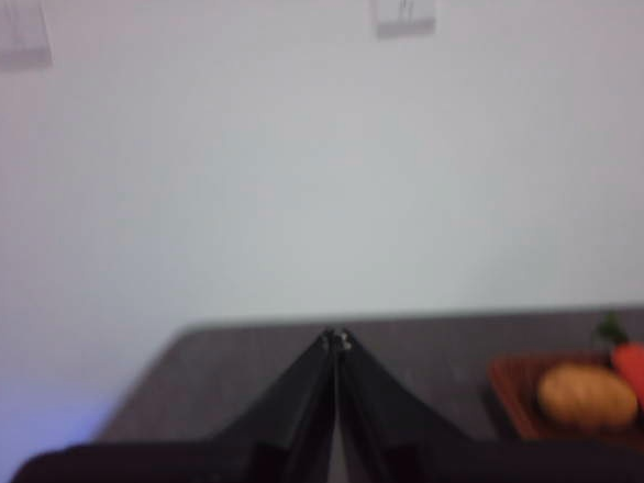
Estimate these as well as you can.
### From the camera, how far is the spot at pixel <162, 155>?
80.6 centimetres

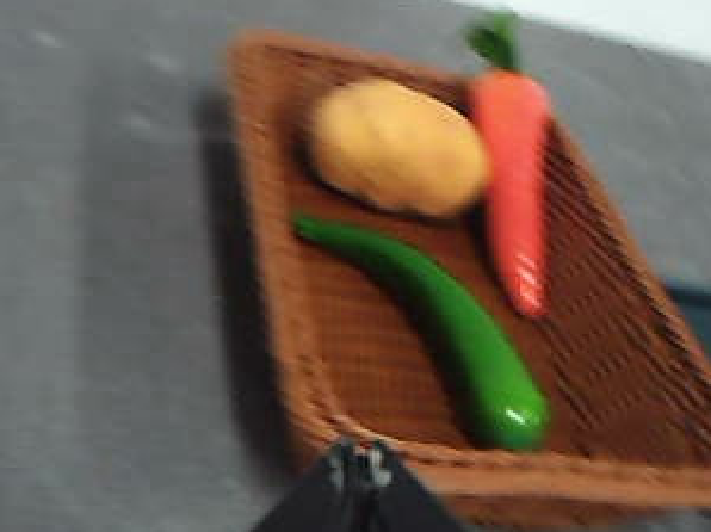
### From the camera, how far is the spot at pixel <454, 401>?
46.0 centimetres

